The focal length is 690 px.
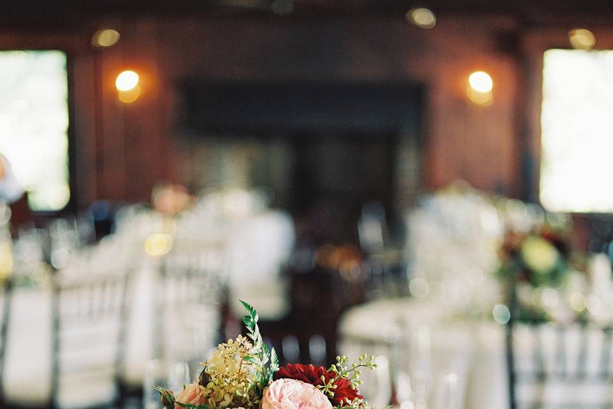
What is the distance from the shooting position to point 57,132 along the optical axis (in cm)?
970

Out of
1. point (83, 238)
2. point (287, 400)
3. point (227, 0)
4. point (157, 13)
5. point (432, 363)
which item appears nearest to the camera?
point (287, 400)

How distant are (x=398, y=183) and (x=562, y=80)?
269 cm

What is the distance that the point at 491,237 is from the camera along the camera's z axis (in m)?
4.31

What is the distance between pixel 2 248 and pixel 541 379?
11.0 ft

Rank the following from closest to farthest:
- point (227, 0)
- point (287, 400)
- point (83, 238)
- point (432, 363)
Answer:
point (287, 400), point (432, 363), point (227, 0), point (83, 238)

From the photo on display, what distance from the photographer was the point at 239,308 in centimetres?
660

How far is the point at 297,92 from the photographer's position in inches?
392

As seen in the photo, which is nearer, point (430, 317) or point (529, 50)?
point (430, 317)

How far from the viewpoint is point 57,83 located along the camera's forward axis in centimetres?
969

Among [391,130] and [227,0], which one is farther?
[391,130]

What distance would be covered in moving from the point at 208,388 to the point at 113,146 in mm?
9143

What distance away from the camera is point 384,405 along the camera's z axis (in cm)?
210

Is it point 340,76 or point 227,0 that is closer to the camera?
point 227,0

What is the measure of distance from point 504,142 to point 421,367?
800 cm

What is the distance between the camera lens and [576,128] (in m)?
9.67

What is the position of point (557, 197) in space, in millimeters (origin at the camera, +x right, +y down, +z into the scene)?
(3510, -103, 9711)

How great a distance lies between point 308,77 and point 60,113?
138 inches

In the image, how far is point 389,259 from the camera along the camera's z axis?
7.72 m

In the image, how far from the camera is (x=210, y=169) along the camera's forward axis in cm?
1010

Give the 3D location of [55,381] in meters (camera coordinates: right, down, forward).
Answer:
(-1.06, 0.74, 2.91)

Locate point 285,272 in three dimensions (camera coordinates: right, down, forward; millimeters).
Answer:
(-239, 784, 7996)

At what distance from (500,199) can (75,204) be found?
5697 mm
